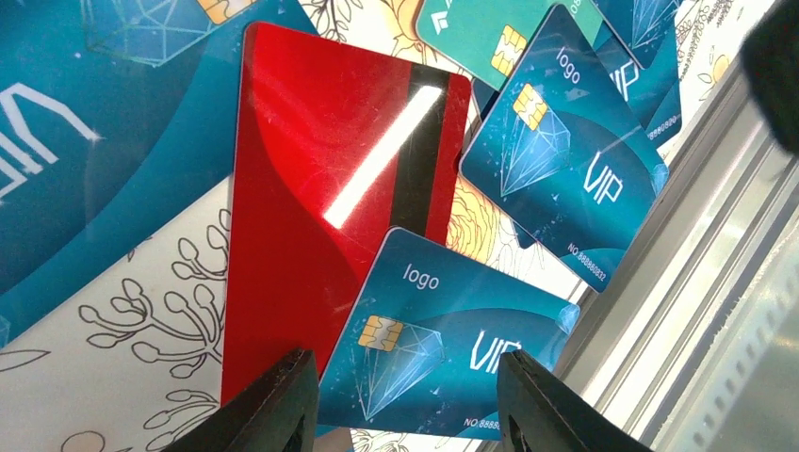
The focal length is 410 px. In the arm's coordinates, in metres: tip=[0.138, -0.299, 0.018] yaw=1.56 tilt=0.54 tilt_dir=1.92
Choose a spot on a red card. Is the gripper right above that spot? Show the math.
Red card: at (353, 113)
Spot straight below the gripper: (383, 345)
Error right in the image ≈ -0.006 m
Error up in the image ≈ 0.059 m
Image right, in the arm's axes = (cos(yaw), sin(yaw)) = (cos(1.56), sin(1.56)) = (0.011, 1.000)
Image up, in the arm's axes = (-sin(yaw), cos(yaw)) = (-1.000, 0.011)
Move = error right × image right + error up × image up = -0.006 × (0.011, 1.000) + 0.059 × (-1.000, 0.011) = (-0.059, -0.005) m
Goal = tip + move = (0.138, -0.299) + (-0.059, -0.005) = (0.079, -0.304) m
Distance to move = √((-0.059)² + (-0.005)²) = 0.059 m
Lined up (within 0.02 m)? 0.059 ≥ 0.02, so no
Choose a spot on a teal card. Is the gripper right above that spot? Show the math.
Teal card: at (478, 30)
Spot straight below the gripper: (383, 345)
Error right in the image ≈ 0.027 m
Error up in the image ≈ 0.078 m
Image right, in the arm's axes = (cos(yaw), sin(yaw)) = (cos(1.56), sin(1.56)) = (0.011, 1.000)
Image up, in the arm's axes = (-sin(yaw), cos(yaw)) = (-1.000, 0.011)
Move = error right × image right + error up × image up = 0.027 × (0.011, 1.000) + 0.078 × (-1.000, 0.011) = (-0.078, 0.028) m
Goal = tip + move = (0.138, -0.299) + (-0.078, 0.028) = (0.060, -0.271) m
Distance to move = √((-0.078)² + 0.028²) = 0.083 m
Lined up (within 0.02 m)? 0.083 ≥ 0.02, so no
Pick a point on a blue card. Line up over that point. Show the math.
Blue card: at (445, 313)
Spot straight below the gripper: (383, 345)
Error right in the image ≈ 0.019 m
Error up in the image ≈ 0.005 m
Image right, in the arm's axes = (cos(yaw), sin(yaw)) = (cos(1.56), sin(1.56)) = (0.011, 1.000)
Image up, in the arm's axes = (-sin(yaw), cos(yaw)) = (-1.000, 0.011)
Move = error right × image right + error up × image up = 0.019 × (0.011, 1.000) + 0.005 × (-1.000, 0.011) = (-0.005, 0.019) m
Goal = tip + move = (0.138, -0.299) + (-0.005, 0.019) = (0.133, -0.280) m
Distance to move = √((-0.005)² + 0.019²) = 0.01965 m
Lined up before moving (within 0.02 m)? 0.01965 < 0.02, so yes
